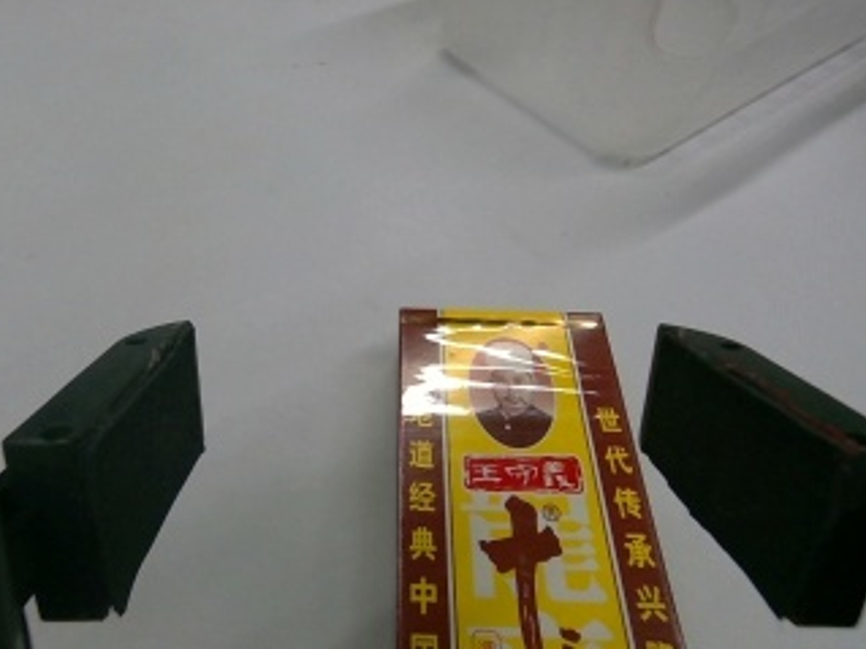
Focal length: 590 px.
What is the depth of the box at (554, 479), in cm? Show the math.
Actual size ≈ 5.7 cm
Endpoints: (400, 479), (642, 479)
Size in the image = 642 - 400 = 242 px
Depth = focal length * actual size / size in the image = 590 * 5.7 / 242 = 13.9 cm
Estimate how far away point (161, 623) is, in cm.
14.5
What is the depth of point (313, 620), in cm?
14.5
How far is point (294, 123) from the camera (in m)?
0.267
